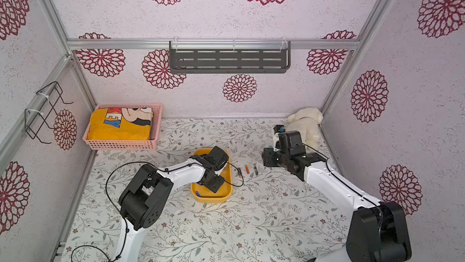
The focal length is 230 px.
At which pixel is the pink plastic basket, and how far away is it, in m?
(110, 126), 1.097 m
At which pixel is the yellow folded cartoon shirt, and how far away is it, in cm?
(135, 123), 112.4 cm
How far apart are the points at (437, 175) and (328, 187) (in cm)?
39.6
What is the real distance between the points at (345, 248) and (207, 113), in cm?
89.7
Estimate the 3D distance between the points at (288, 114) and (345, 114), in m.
0.264
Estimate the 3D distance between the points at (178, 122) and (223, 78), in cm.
32.3
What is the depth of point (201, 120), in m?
1.249
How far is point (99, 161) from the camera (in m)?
1.076
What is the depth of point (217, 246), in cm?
83.3
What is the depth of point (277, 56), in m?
0.945
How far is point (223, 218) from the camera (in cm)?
90.0
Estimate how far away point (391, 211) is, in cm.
44.6
